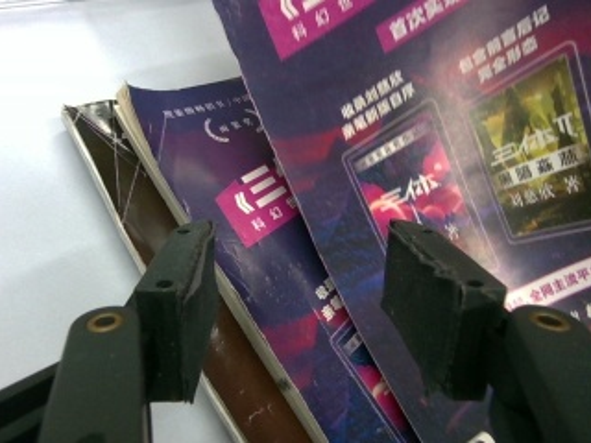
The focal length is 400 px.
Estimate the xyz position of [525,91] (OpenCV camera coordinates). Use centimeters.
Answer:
(8.1, -4.6, 14.6)

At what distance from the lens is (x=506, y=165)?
0.152m

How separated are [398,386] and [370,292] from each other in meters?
0.033

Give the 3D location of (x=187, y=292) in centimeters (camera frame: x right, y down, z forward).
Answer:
(-2.1, 1.3, 7.5)

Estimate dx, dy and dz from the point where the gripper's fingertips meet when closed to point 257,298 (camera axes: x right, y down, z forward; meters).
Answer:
(-0.015, 0.018, 0.021)

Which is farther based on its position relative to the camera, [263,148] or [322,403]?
[263,148]

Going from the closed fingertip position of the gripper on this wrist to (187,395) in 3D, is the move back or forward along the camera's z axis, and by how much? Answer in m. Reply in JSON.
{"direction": "back", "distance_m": 0.038}

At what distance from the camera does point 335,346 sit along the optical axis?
0.452 ft

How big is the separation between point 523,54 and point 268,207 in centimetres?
10.4

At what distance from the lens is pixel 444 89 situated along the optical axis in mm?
150

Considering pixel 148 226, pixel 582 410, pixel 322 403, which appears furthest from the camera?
pixel 148 226

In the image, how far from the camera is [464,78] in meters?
0.148

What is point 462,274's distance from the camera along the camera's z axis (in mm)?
79

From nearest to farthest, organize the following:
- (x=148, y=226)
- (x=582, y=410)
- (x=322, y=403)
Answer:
(x=582, y=410)
(x=322, y=403)
(x=148, y=226)

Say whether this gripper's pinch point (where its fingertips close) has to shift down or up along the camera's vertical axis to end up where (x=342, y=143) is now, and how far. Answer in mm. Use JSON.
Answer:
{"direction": "up", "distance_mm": 38}

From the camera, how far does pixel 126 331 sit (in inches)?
2.48

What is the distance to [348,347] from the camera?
139 mm

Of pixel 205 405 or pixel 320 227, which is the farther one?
pixel 320 227

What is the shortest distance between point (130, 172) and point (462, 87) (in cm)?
13.0

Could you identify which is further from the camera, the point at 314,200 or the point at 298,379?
the point at 314,200

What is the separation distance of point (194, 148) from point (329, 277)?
7.2 cm

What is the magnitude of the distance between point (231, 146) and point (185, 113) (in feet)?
0.076

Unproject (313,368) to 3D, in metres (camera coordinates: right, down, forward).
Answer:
(0.005, 0.048, 0.131)

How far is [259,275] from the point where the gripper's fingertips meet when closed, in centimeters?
3.2

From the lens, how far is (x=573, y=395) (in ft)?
0.177

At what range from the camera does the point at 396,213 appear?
0.517ft
